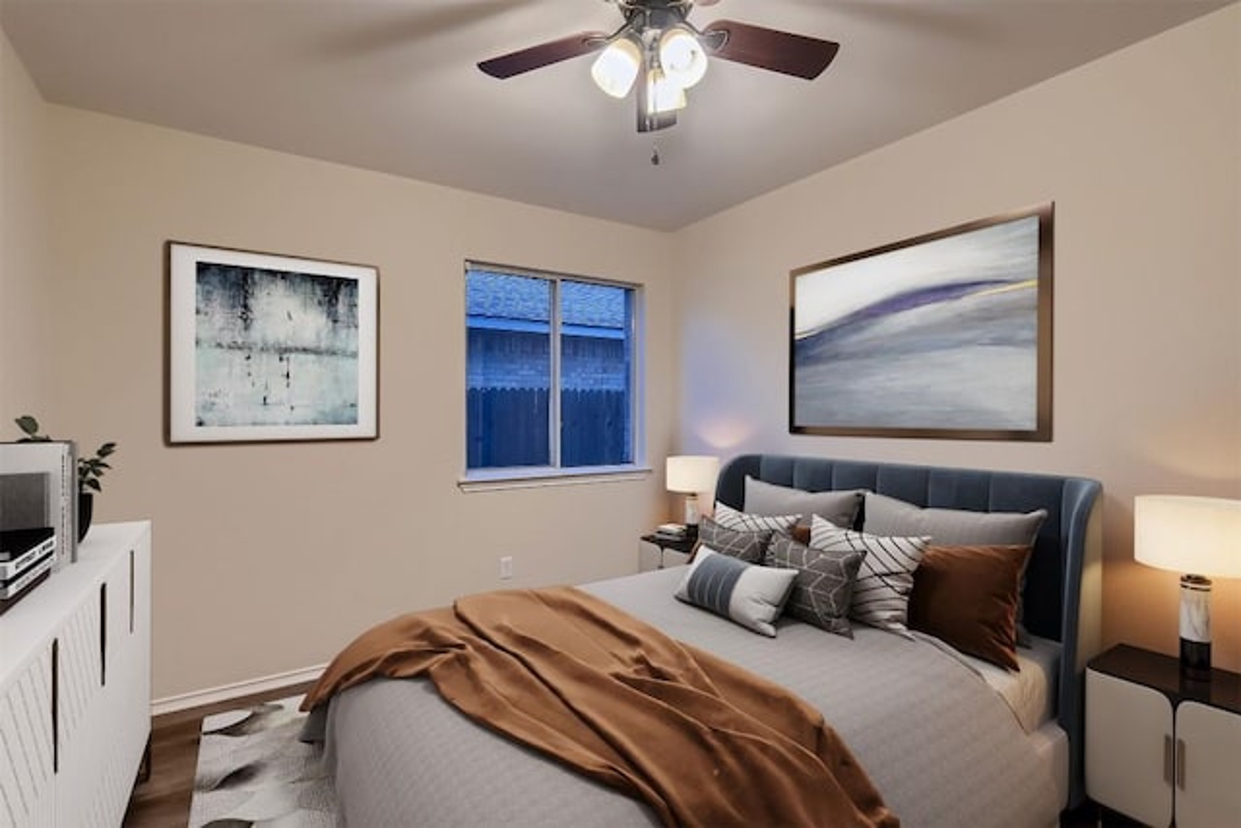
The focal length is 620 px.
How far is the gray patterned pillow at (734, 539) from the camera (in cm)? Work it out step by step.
Endpoints: (698, 534), (767, 548)
True size ≈ 29.8 cm
Apparent size = √((767 − 698)² + (548 − 534)²) = 70 px
Depth = focal length × true size / apparent size = 620 × 29.8 / 70 = 263.9 cm
